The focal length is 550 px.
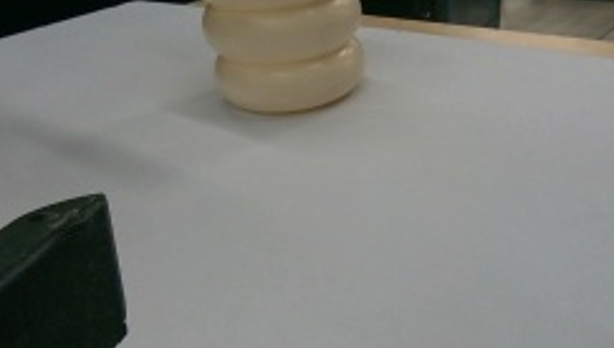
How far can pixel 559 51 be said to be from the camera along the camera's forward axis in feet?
1.33

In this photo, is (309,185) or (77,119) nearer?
(309,185)

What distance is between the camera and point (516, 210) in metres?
0.24

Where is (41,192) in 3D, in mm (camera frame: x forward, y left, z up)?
(311, 143, -11)

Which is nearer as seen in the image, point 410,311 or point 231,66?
point 410,311

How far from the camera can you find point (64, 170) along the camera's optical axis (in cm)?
33.3

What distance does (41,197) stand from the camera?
307 mm

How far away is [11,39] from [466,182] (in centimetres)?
55.9

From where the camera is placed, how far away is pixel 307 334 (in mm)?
191

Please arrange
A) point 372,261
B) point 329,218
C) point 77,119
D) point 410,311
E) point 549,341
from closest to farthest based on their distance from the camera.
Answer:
point 549,341 < point 410,311 < point 372,261 < point 329,218 < point 77,119

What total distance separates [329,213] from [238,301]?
0.07 metres

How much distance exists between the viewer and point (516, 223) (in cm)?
23.0

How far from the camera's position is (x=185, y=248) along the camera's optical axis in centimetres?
24.7

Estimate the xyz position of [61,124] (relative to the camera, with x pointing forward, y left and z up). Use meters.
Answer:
(0.396, 0.167, 0.033)

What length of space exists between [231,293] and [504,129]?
0.600 ft

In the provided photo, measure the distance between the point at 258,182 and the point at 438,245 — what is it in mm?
107

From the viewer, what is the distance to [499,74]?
381 mm

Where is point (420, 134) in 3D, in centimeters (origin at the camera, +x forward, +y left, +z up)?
(31.6, -6.6, 2.2)

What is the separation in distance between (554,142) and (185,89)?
0.27 meters

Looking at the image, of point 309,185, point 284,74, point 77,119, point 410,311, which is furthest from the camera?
point 77,119

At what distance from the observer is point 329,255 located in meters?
0.23

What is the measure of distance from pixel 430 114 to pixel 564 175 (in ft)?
0.33

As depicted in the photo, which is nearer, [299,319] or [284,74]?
[299,319]
